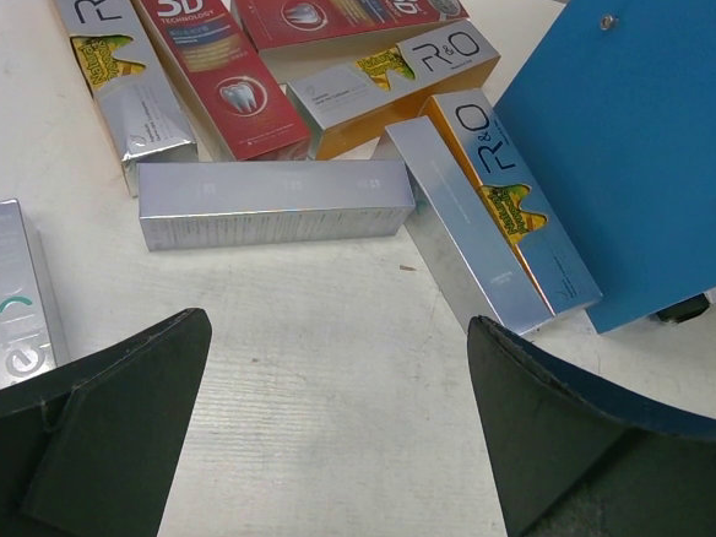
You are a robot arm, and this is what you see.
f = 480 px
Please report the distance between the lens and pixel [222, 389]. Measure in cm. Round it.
around 28 centimetres

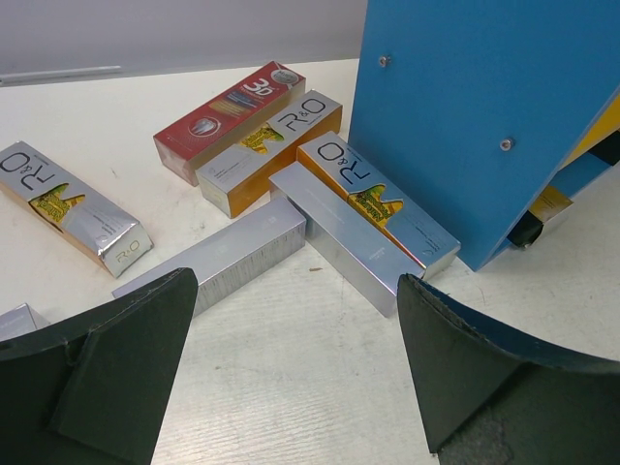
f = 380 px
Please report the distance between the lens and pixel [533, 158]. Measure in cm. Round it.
around 26 centimetres

